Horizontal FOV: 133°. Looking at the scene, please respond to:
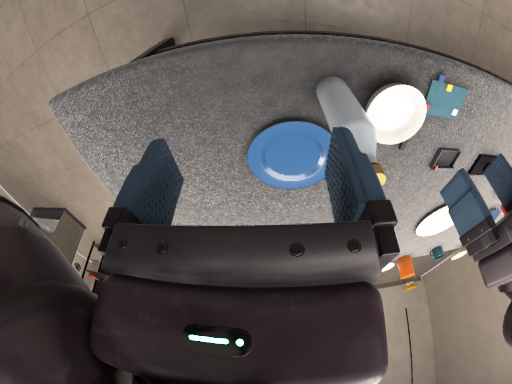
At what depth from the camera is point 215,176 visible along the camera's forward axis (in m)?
0.646

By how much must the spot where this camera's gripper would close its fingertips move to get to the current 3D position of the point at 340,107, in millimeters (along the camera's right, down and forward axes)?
(139, -113, 187)

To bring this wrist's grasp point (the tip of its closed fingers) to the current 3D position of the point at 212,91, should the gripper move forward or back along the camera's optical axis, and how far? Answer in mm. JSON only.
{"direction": "forward", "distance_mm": 302}

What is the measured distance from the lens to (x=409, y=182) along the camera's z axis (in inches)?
24.67

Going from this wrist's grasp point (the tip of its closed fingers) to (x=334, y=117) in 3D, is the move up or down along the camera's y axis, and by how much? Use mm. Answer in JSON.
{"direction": "up", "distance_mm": 96}

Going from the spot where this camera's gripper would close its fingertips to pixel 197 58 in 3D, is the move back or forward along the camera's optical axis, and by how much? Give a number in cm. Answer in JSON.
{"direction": "forward", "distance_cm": 24.1}

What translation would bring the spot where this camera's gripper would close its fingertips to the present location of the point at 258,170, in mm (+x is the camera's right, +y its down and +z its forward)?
(11, -37, 469)

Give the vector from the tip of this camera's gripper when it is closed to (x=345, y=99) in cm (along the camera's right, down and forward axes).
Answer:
(15.3, -13.2, 19.4)

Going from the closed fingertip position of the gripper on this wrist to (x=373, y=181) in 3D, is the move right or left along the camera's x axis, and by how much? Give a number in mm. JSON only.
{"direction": "right", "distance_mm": 54}

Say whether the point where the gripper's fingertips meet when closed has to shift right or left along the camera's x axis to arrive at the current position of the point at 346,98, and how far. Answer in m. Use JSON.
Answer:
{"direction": "right", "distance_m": 0.156}

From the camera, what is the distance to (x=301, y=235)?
6.5 cm

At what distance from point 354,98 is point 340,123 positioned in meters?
0.079

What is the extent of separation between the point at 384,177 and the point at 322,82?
0.818ft

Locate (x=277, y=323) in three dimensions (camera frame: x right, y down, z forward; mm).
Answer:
(5, 34, 49)

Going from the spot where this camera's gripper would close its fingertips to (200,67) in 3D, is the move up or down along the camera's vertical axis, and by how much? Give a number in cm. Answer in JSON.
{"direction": "up", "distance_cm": 23.0}

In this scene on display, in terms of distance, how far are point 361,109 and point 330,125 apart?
0.059 m

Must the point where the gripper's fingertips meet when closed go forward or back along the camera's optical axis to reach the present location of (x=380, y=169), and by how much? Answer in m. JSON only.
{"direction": "forward", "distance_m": 0.116}

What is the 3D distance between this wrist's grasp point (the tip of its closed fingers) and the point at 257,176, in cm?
48.8

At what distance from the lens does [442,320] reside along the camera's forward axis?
340.7 cm

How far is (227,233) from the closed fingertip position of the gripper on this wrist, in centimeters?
7.1
